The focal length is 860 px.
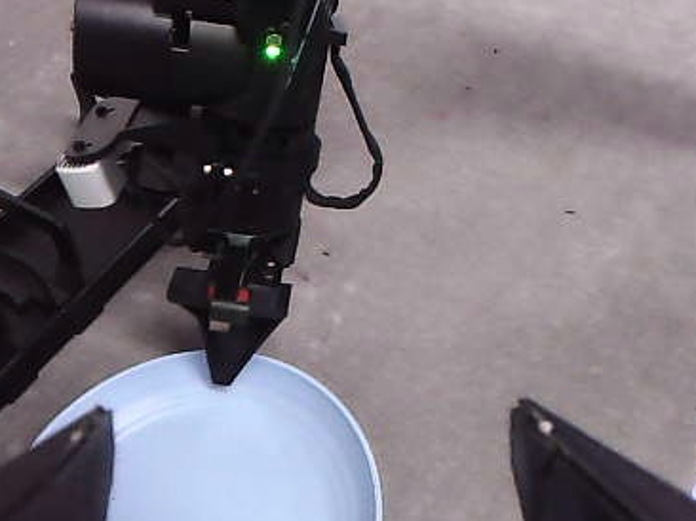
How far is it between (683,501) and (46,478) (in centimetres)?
7.4

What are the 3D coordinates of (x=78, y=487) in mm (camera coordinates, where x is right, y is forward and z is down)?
(-35, 112, 30)

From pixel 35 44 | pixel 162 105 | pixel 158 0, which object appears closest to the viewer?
pixel 158 0

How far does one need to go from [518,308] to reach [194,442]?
20.8cm

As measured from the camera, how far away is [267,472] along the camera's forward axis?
1.533 feet

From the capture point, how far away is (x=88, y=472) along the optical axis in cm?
11.5

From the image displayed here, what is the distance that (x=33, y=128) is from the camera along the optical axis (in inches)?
26.89

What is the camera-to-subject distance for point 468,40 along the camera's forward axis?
2.334ft

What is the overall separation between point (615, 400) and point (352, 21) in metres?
0.410

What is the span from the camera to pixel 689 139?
24.17 inches

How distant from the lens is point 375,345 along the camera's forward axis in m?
0.521

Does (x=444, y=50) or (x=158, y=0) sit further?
(x=444, y=50)

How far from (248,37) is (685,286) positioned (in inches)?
12.34

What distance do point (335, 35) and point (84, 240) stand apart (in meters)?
0.259

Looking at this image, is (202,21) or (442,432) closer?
(202,21)

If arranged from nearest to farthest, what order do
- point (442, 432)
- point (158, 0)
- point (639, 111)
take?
point (158, 0), point (442, 432), point (639, 111)

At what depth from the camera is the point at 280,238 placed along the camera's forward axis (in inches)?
17.67

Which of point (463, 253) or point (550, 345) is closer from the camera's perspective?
point (550, 345)

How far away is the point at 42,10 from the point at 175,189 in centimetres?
31.8

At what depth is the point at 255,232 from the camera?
0.434m

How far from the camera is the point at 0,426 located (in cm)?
50.6

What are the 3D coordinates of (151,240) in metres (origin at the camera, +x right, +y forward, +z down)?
(-0.133, 0.577, -0.014)

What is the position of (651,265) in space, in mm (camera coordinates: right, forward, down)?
(187, 543, 3)
